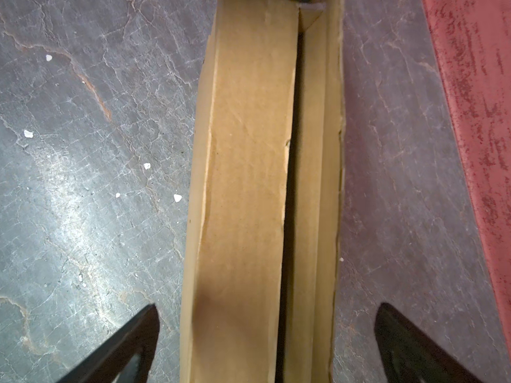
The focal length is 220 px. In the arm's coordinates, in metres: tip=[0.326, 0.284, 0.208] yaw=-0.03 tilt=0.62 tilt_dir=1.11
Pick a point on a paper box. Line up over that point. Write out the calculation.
Paper box: at (245, 204)
Spot straight below the gripper: (248, 293)
Offset right in the image: about -0.003 m
Offset up in the image: about 0.047 m
Image right, in the arm's axes = (cos(yaw), sin(yaw)) = (cos(-0.03), sin(-0.03)) = (1.000, -0.030)
Image up, in the arm's axes = (-sin(yaw), cos(yaw)) = (0.030, 1.000)
Move = offset right * image right + offset up * image up = -0.003 * (1.000, -0.030) + 0.047 * (0.030, 1.000) = (-0.002, 0.047) m
Target = tip + move = (0.326, 0.284) + (-0.002, 0.047) = (0.324, 0.331) m
Length of the move = sqrt((-0.002)^2 + 0.047^2) = 0.047 m
Lined up before the move (within 0.02 m)? 0.047 >= 0.02, so no
